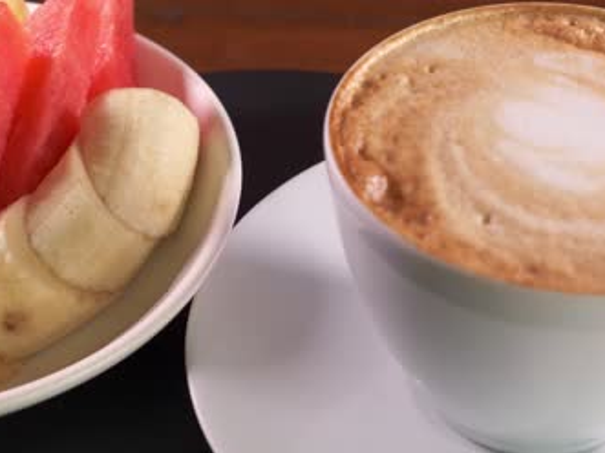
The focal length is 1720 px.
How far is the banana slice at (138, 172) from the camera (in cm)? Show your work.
Edges: (140, 87), (140, 234)
True span: about 3.8 cm
Apparent span = 234 - 87 = 147 px
Distance from the camera = focal length * true span / apparent span = 1720 * 3.8 / 147 = 44.5 cm
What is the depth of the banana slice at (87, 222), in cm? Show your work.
Edges: (42, 182), (127, 282)
True span: about 3.3 cm
Apparent span = sqrt((127 - 42)^2 + (282 - 182)^2) = 131 px
Distance from the camera = focal length * true span / apparent span = 1720 * 3.3 / 131 = 43.3 cm
